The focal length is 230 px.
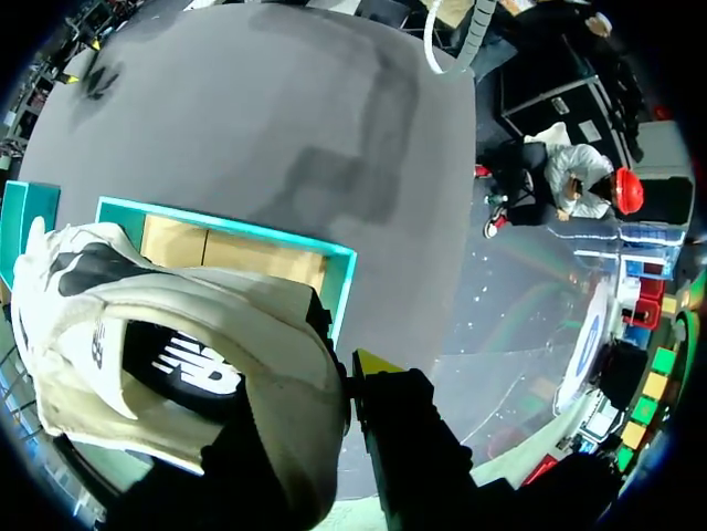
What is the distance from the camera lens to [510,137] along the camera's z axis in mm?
1377

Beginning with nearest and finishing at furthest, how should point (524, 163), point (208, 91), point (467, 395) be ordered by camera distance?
point (208, 91), point (524, 163), point (467, 395)

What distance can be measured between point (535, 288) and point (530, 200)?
849mm

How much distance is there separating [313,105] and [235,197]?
223 mm

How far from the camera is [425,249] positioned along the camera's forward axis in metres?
0.44

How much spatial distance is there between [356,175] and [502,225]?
1.44 meters

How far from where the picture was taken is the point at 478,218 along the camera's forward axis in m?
1.37

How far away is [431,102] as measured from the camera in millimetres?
416

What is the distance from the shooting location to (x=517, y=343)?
1.67 metres

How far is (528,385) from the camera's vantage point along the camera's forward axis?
186.1 cm

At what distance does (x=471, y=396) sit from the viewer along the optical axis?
158.4 cm

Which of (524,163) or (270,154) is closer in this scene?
(270,154)

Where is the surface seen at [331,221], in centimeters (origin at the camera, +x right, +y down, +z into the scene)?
(-2.3, -7.3, 39.4)

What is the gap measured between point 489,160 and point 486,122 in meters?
0.42

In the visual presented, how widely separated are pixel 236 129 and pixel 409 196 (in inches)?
13.64

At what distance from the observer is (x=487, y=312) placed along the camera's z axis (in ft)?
4.91

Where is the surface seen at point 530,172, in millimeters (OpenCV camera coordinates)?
(1161, -581, 1037)

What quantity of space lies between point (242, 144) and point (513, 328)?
2222 mm

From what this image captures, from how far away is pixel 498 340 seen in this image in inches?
62.15

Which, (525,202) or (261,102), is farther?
(525,202)

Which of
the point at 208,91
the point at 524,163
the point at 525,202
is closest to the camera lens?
the point at 208,91

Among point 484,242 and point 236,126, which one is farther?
point 484,242

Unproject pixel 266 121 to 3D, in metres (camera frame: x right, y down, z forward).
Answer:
(-0.142, -0.259, 0.348)
